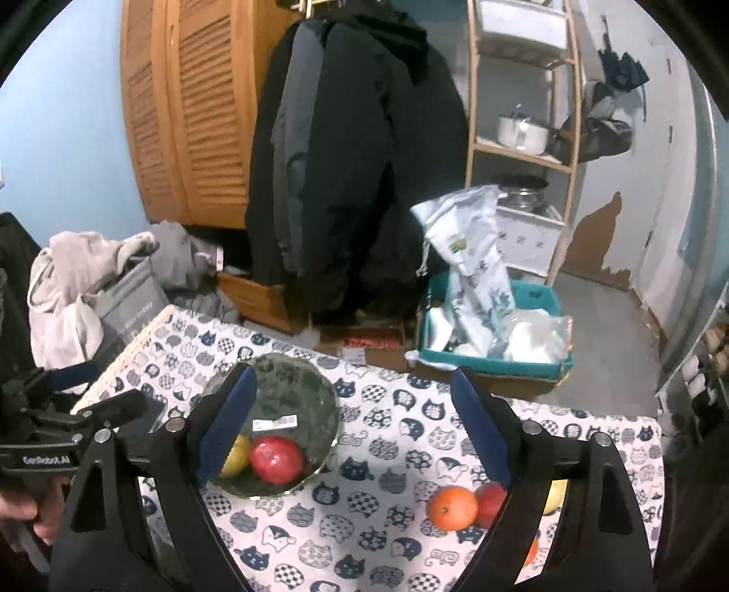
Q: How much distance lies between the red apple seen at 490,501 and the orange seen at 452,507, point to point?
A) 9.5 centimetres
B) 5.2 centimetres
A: B
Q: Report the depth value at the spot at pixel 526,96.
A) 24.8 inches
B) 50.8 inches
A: A
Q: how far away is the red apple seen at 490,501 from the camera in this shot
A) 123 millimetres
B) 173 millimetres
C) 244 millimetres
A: C
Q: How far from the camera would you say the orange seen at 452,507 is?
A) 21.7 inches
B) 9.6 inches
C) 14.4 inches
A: B
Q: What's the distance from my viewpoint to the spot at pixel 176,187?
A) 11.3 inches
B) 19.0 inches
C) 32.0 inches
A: C
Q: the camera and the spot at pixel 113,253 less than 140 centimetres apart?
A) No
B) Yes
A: B
